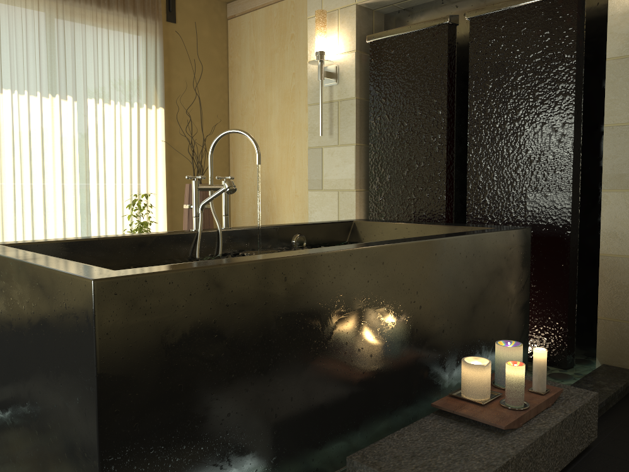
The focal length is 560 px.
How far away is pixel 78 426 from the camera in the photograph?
1281mm

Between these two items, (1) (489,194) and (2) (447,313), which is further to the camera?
(1) (489,194)

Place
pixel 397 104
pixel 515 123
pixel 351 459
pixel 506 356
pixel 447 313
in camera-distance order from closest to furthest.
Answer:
1. pixel 351 459
2. pixel 506 356
3. pixel 447 313
4. pixel 515 123
5. pixel 397 104

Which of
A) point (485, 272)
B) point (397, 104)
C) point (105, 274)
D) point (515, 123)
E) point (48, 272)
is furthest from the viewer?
point (397, 104)

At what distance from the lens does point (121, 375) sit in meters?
1.24

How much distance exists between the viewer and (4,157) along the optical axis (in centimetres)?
388

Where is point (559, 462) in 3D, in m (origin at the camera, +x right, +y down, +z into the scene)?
(0.78, 0.72, 1.79)

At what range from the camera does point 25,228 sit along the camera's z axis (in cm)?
401

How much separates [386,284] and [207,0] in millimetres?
4059

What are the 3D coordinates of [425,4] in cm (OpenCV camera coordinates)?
(73, -152, 366)

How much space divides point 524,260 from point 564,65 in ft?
3.33

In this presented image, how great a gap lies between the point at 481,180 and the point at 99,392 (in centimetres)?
248

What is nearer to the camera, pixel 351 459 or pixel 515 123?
pixel 351 459

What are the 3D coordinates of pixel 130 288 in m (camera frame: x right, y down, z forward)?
(-0.41, 0.12, 1.24)

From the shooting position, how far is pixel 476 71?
3126 mm

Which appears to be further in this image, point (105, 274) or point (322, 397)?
point (322, 397)

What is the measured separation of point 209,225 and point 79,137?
1.21 meters

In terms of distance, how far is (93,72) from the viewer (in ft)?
14.1

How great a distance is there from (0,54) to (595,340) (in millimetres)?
4182

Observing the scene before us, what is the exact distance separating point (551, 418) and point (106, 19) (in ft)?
13.6

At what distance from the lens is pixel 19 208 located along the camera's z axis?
3994 mm

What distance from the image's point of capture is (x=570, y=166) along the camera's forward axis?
280 cm

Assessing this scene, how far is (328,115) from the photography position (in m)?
3.92
